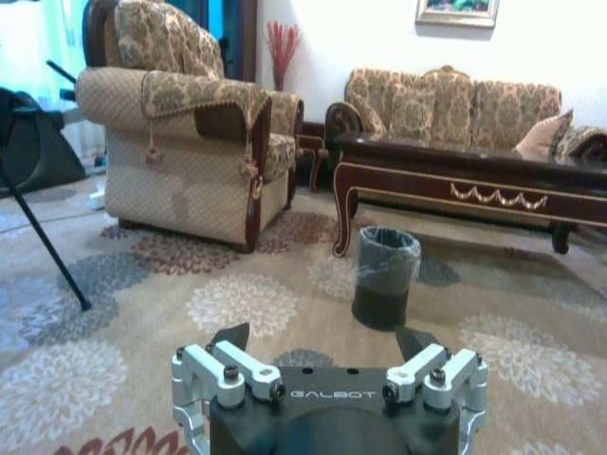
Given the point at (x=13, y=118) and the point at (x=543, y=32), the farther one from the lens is the point at (x=543, y=32).
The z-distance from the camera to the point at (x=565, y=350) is 1.2 metres.
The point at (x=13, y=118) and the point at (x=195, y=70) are 1.3 metres apart.
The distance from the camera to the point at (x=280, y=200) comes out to 2.2 metres.
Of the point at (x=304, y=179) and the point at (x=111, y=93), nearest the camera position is the point at (x=111, y=93).
